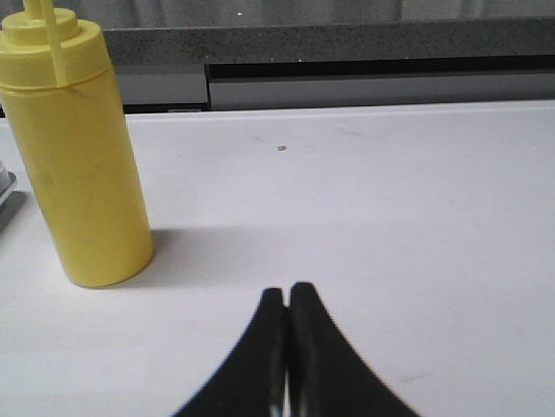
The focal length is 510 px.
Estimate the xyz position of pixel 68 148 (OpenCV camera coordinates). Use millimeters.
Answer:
(-116, -34, 285)

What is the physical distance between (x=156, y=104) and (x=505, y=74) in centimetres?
39.5

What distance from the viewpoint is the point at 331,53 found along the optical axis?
0.53 metres

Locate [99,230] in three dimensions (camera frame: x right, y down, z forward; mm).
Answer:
(-111, 14, 323)

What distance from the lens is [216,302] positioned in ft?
1.09

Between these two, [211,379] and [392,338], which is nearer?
[211,379]

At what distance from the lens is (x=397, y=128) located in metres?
0.53

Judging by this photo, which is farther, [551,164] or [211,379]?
[551,164]

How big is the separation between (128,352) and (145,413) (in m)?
0.04

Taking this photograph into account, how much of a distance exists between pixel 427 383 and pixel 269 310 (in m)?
0.21

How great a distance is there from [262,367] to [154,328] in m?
0.25

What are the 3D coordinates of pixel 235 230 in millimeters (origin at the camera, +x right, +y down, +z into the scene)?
(-32, 17, 396)

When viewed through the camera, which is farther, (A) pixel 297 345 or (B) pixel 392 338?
(B) pixel 392 338

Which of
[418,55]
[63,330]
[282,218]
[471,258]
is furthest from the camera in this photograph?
[418,55]

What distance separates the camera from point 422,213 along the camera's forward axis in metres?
0.40

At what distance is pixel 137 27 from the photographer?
526 mm

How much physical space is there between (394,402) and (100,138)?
0.846 ft

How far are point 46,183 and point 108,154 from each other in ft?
0.13

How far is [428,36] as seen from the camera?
515 millimetres

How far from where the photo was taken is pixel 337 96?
0.57 m

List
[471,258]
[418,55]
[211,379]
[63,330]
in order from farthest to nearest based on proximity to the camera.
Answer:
[418,55] → [471,258] → [63,330] → [211,379]

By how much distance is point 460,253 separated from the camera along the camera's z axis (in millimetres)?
361

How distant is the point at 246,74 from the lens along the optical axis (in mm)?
569
